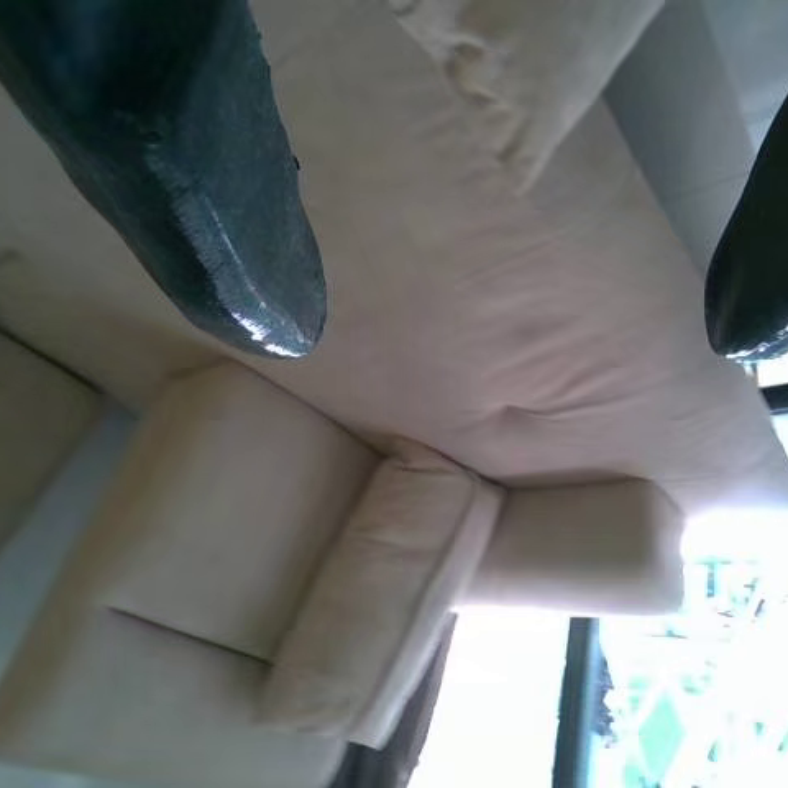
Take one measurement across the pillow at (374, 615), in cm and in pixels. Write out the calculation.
Actual size: about 45.3 cm
Endpoints: (312, 731), (455, 466)
Size in the image = sqrt((455 - 312)^2 + (731 - 466)^2) = 301 px
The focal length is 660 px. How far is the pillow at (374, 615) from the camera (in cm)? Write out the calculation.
Distance from the camera = focal length * actual size / size in the image = 660 * 45.3 / 301 = 99.3 cm
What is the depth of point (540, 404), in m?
0.91
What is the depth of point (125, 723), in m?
0.88
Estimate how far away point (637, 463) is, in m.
1.01
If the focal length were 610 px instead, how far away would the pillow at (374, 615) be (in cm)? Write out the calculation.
Distance from the camera = focal length * actual size / size in the image = 610 * 45.3 / 301 = 91.8 cm
